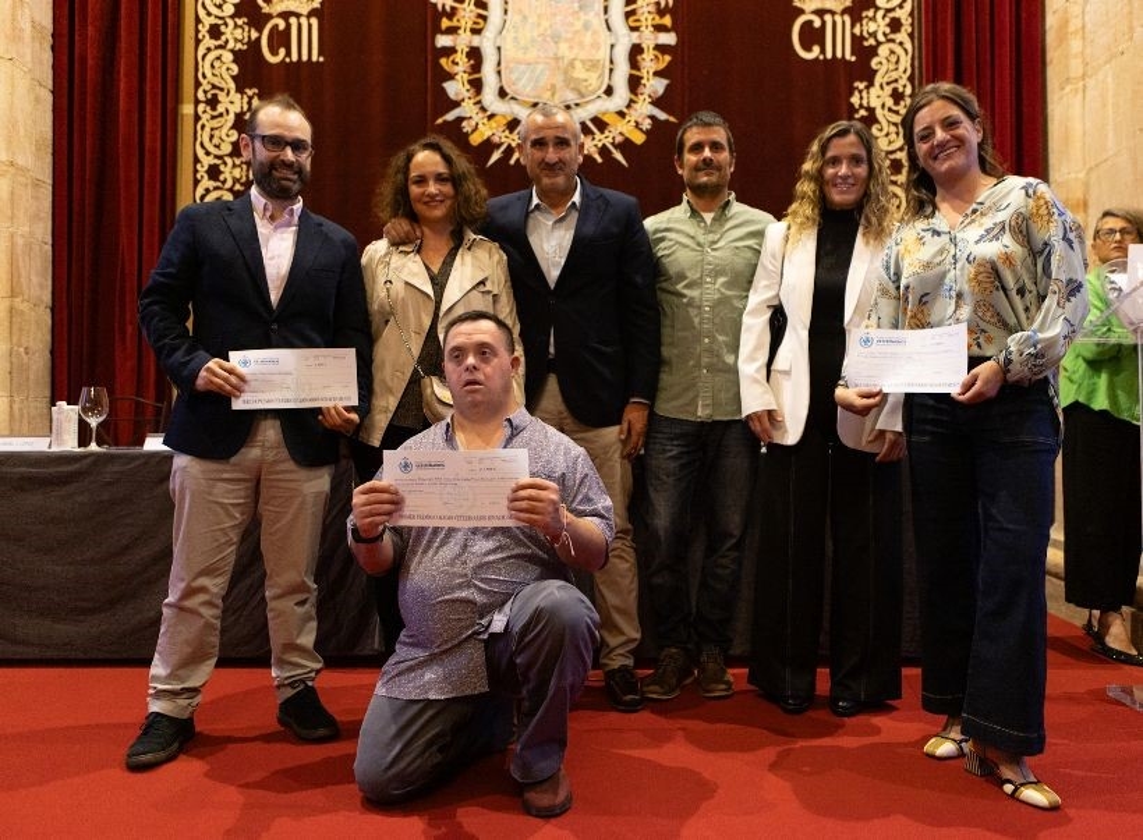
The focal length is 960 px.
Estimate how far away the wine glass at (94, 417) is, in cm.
352.7
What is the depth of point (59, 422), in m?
3.67
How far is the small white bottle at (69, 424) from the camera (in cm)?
369.1
